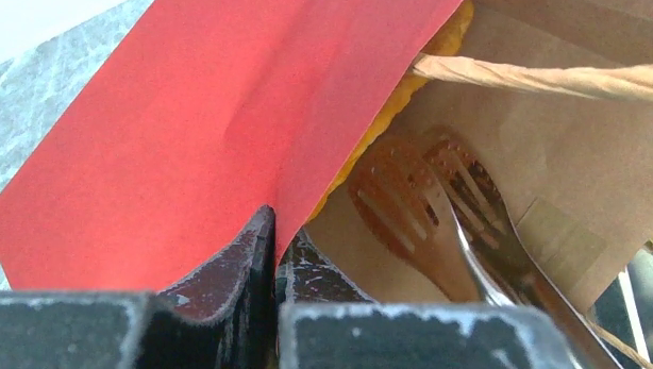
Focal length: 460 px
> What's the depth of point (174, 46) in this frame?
Around 0.227 meters.
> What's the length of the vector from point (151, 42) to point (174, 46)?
~0.016 meters
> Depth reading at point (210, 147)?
It's 0.216 meters away.
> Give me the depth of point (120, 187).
About 0.230 meters.
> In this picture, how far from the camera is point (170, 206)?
Roughly 0.218 meters.
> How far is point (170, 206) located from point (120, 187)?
Roughly 0.034 meters in a straight line.
